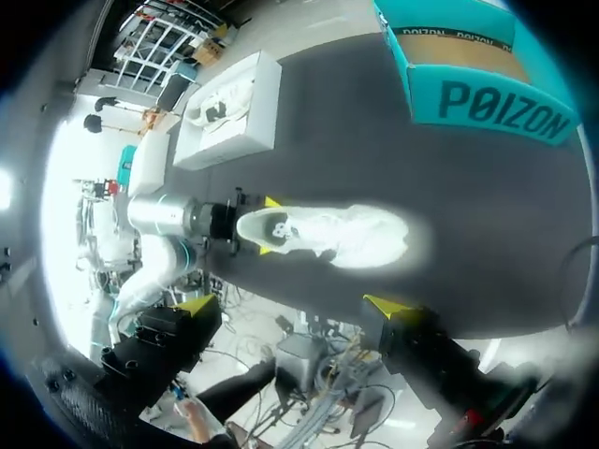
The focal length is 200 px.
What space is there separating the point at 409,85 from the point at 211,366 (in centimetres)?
296.5

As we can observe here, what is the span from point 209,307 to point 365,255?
24.6 centimetres

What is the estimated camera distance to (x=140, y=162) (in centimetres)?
77.8

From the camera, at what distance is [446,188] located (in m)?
0.258

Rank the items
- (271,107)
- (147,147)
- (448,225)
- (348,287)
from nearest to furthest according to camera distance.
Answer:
(448,225) → (348,287) → (271,107) → (147,147)

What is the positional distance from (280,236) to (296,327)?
3.342ft

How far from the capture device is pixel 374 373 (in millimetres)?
748

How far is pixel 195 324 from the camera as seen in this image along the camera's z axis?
0.079 meters

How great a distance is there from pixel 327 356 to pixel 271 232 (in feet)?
3.293

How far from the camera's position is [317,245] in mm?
299

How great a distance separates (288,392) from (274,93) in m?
1.386

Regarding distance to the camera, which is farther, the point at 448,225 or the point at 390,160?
the point at 390,160

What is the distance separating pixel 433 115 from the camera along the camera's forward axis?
9.26 inches

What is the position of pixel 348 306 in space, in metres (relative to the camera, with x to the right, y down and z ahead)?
(0.108, 0.158, 0.354)

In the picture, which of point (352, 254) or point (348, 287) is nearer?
point (352, 254)

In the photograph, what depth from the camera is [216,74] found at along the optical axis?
6.570ft

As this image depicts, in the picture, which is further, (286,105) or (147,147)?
(147,147)

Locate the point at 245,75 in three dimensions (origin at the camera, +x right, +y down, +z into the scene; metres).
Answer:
(-0.146, -0.461, 0.464)

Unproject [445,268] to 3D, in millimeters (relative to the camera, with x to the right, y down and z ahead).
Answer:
(260, 74, 257)

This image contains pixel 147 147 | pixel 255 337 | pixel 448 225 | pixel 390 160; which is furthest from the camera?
pixel 255 337

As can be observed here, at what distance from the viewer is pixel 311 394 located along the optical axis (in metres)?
0.877

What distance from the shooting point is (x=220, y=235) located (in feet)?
1.251

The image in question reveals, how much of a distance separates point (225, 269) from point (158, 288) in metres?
0.212
